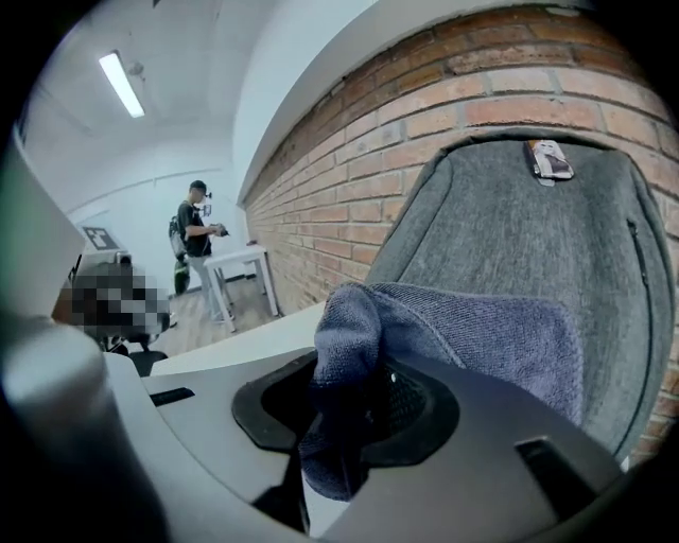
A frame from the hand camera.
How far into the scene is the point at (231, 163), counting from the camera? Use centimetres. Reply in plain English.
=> From where the picture was taken, the point at (231, 163) is about 224.9 cm away.
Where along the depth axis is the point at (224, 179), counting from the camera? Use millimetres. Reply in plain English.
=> Seen from the camera, the point at (224, 179) lies at a depth of 2273 mm.
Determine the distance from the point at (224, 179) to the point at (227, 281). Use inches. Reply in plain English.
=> The direct distance between the point at (224, 179) and the point at (227, 281) works out to 76.9 in.
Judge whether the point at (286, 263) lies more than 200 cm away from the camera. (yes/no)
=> no
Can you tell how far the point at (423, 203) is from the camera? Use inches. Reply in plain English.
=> The camera is separated from the point at (423, 203) by 6.0 in.
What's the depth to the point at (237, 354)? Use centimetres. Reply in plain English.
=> The range from the camera to the point at (237, 354) is 28.3 cm.
